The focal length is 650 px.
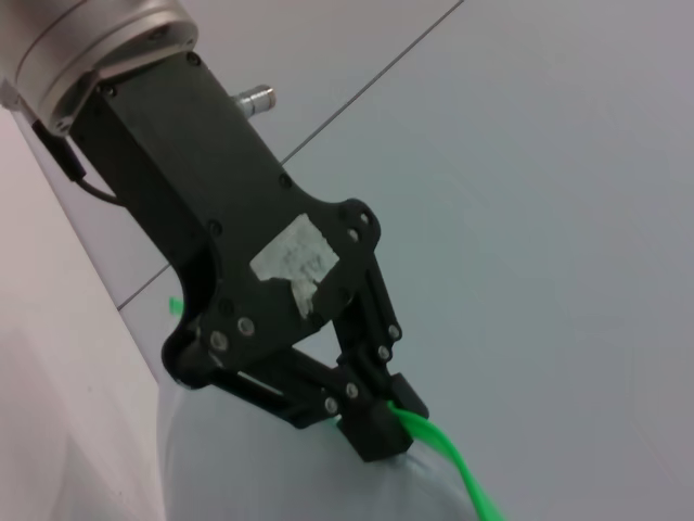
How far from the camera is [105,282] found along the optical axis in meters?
0.630

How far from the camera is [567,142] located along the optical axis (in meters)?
0.520

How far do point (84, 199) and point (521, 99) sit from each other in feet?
1.421

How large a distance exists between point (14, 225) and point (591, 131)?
0.467 metres

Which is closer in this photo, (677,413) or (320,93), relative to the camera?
(677,413)

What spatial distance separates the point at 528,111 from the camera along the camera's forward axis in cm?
53.9

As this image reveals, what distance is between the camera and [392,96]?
1.929 feet

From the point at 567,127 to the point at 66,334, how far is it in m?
0.416

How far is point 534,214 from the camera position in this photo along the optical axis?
0.512 meters

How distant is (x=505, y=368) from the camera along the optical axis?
0.485 m

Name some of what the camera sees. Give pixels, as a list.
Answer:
- zipper (441, 441)

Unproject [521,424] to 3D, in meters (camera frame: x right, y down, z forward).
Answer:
(0.119, 0.116, 0.470)

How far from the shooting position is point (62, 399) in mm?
433

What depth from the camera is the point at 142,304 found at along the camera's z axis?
610 millimetres

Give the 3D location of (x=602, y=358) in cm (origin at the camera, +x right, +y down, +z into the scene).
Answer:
(17.4, 6.8, 46.5)

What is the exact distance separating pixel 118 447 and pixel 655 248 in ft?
1.310
